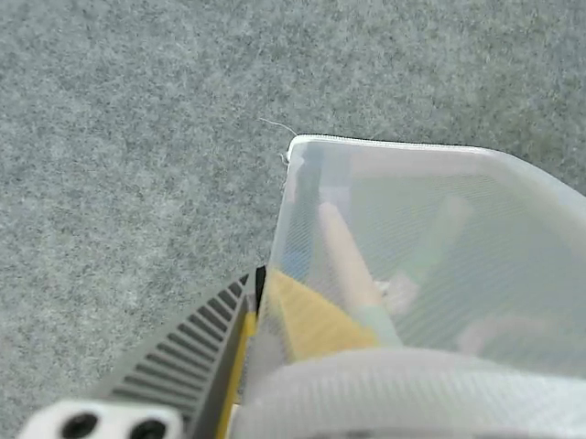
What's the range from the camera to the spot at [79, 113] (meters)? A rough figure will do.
0.24 meters
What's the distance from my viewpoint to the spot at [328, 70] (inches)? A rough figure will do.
10 inches
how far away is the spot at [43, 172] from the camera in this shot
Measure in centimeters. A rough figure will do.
25 centimeters
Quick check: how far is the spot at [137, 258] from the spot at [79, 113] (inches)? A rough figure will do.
4 inches
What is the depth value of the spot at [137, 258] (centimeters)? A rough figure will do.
26 centimeters
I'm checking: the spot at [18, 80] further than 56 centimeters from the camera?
no
